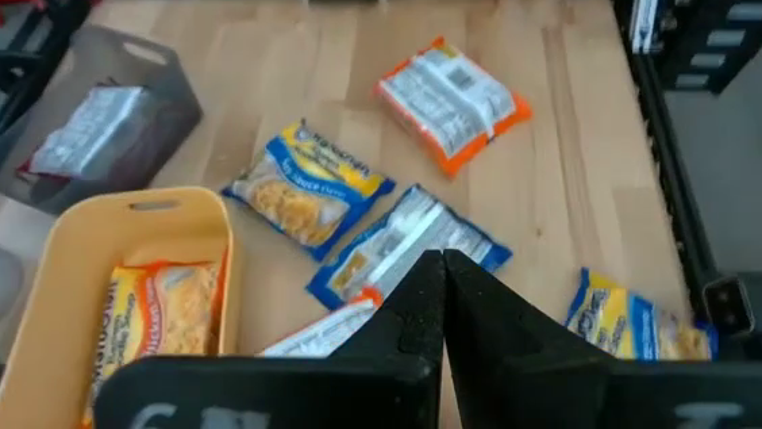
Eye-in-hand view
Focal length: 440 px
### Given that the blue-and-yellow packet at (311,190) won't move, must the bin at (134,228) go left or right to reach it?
right

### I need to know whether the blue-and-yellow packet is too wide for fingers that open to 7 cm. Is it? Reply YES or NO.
YES

